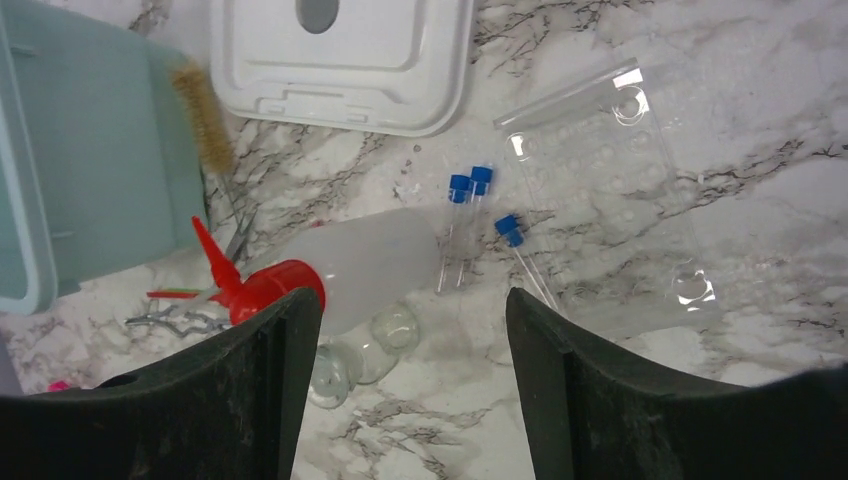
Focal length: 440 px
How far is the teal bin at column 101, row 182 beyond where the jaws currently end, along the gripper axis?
around 14.2 cm

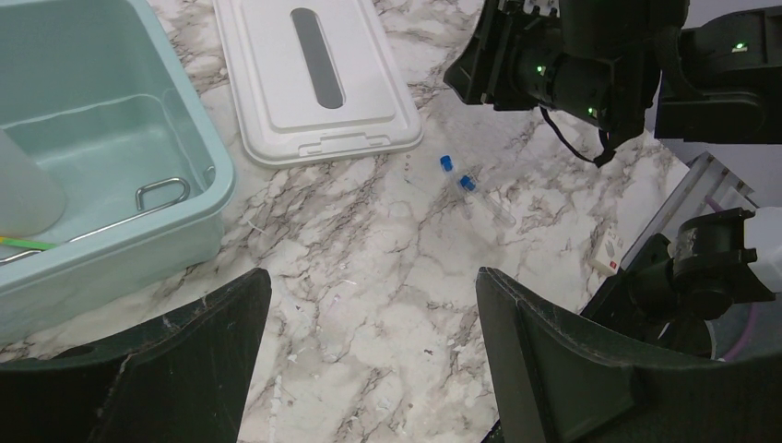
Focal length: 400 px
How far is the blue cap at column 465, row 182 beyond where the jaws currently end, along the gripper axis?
around 27.3 cm

